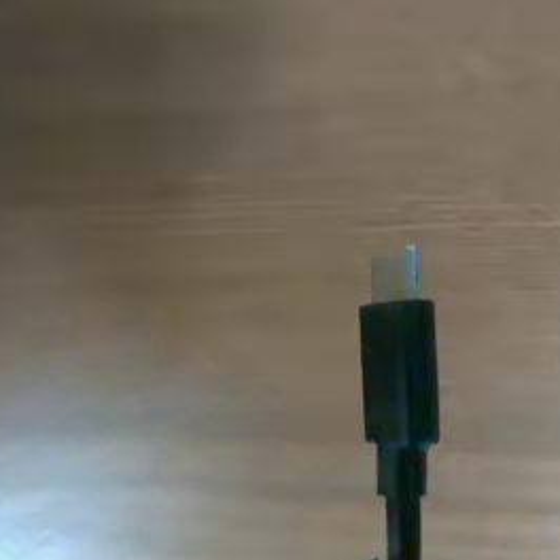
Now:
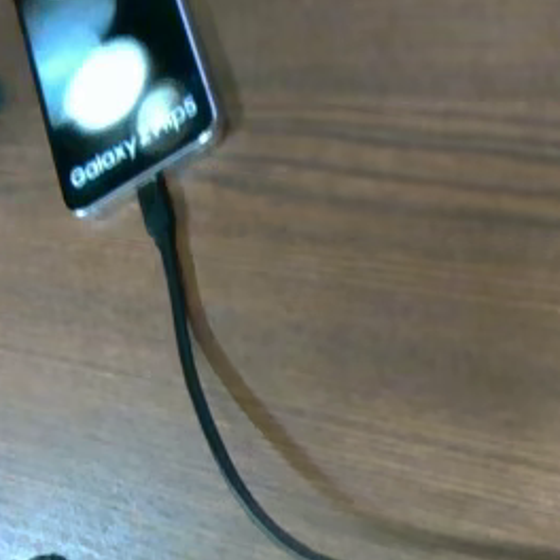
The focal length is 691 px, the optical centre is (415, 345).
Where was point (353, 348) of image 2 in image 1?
out of view
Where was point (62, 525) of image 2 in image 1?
out of view
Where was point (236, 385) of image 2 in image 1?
out of view
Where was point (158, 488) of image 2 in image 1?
out of view
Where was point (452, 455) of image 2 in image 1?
out of view
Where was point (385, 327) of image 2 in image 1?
out of view
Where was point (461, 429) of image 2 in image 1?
out of view
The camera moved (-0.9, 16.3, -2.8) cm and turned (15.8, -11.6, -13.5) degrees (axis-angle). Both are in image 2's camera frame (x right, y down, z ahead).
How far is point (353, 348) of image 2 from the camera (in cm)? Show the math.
Match in image 1: out of view, so can't triangulate
Depth ≈ 21.7 cm
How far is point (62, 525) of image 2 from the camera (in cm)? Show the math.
Match in image 1: out of view, so can't triangulate
Depth ≈ 24.8 cm
